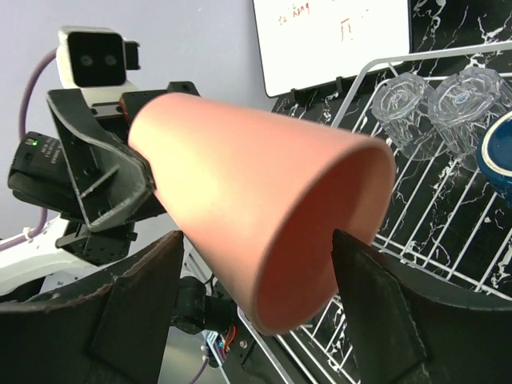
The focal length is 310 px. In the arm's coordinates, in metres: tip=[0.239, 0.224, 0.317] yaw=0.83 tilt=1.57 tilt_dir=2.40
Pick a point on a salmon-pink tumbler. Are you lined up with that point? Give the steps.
Salmon-pink tumbler: at (258, 186)
Spot straight below the gripper: (255, 236)
Offset right in the picture ≈ 0.039 m
Offset up in the picture ≈ -0.013 m (measured parallel to the ground, though from here the point appears above the landing spot)
Picture right, in the arm's axes = (cos(yaw), sin(yaw)) = (cos(0.83), sin(0.83)) = (0.675, 0.738)
Picture up, in the arm's axes = (-sin(yaw), cos(yaw)) = (-0.738, 0.675)
Move = offset right × picture right + offset up × picture up = 0.039 × (0.675, 0.738) + (-0.013) × (-0.738, 0.675) = (0.036, 0.020) m
New position = tip + move = (0.239, 0.224) + (0.036, 0.020) = (0.275, 0.244) m
Length of the move = √(0.036² + 0.020²) = 0.041 m
Lined up (within 0.02 m)? 0.041 ≥ 0.02, so no
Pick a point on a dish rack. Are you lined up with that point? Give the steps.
Dish rack: at (446, 227)
Spot straight below the gripper: (255, 236)
Offset right in the picture ≈ 0.009 m
Offset up in the picture ≈ 0.132 m
Picture right, in the arm's axes = (cos(yaw), sin(yaw)) = (cos(0.83), sin(0.83)) = (0.675, 0.738)
Picture up, in the arm's axes = (-sin(yaw), cos(yaw)) = (-0.738, 0.675)
Move = offset right × picture right + offset up × picture up = 0.009 × (0.675, 0.738) + 0.132 × (-0.738, 0.675) = (-0.091, 0.096) m
New position = tip + move = (0.239, 0.224) + (-0.091, 0.096) = (0.148, 0.320) m
Length of the move = √((-0.091)² + 0.096²) = 0.132 m
Lined up (within 0.02 m)? 0.132 ≥ 0.02, so no
